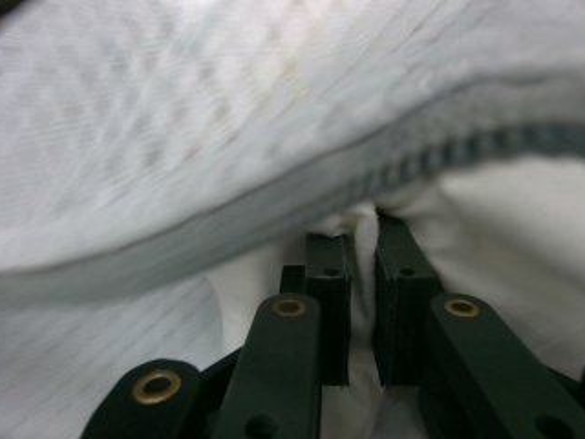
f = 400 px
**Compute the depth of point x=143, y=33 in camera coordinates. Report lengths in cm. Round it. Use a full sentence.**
Looking through the camera, point x=143, y=33 is about 15 cm away.

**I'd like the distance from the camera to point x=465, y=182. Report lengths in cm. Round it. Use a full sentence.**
The camera is separated from point x=465, y=182 by 9 cm.

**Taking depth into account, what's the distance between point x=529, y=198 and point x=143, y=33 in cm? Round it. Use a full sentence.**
The 3D distance between point x=529, y=198 and point x=143, y=33 comes to 14 cm.

